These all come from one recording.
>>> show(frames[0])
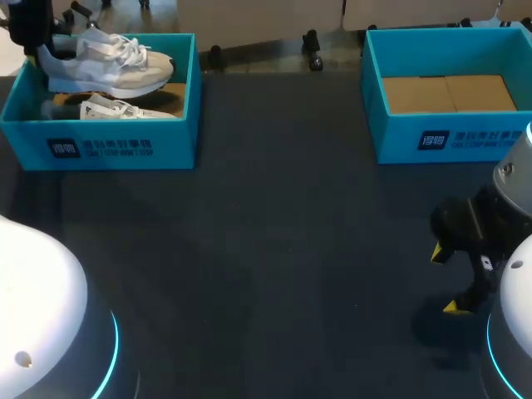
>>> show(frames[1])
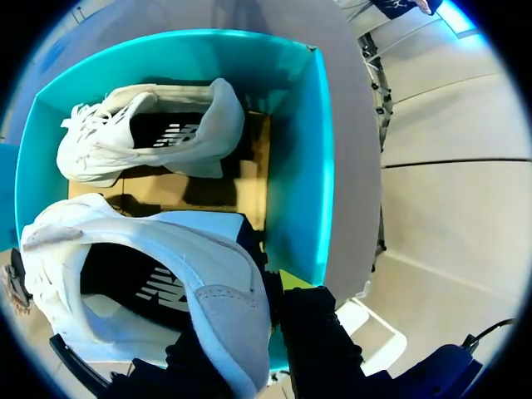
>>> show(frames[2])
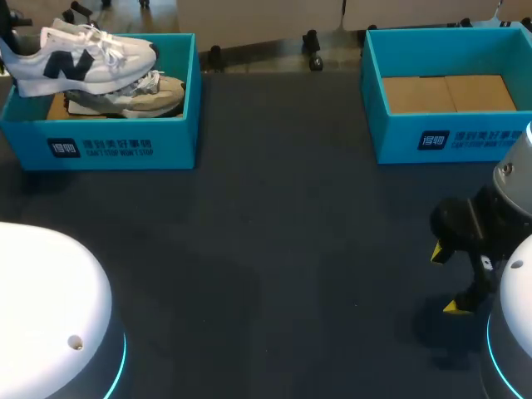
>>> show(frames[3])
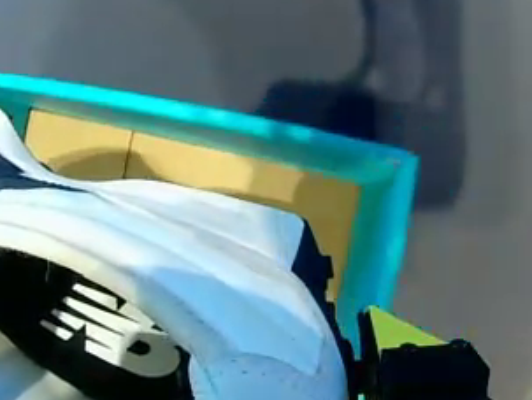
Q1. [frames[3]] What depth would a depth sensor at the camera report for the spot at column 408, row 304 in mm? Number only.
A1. 309

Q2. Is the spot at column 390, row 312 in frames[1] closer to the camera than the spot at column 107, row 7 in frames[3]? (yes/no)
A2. no

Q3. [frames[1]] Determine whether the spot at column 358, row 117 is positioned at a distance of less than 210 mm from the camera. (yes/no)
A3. no

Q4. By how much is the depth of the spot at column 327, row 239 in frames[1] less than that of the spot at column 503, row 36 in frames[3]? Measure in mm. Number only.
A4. 177

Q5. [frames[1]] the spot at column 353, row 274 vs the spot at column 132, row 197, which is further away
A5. spot at column 353, row 274

